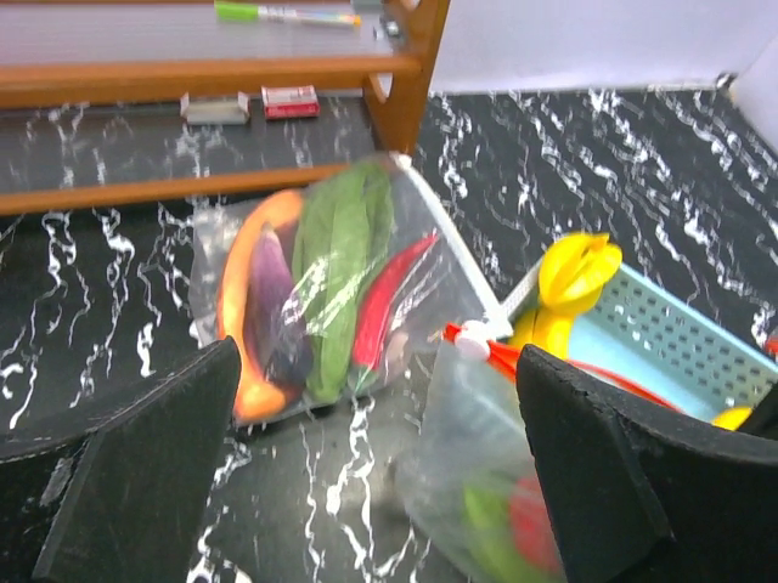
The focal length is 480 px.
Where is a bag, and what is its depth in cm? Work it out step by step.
Location: (336, 278)
Endpoints: (197, 328), (465, 246)
Span in the image = √((465 - 197)² + (328 - 246)²) = 280 px
Physical span ≈ 26.6 cm
Depth = focal length × physical span / span in the image = 480 × 26.6 / 280 = 45.6 cm
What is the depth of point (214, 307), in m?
0.459
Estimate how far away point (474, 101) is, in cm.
69.3
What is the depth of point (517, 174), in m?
0.622
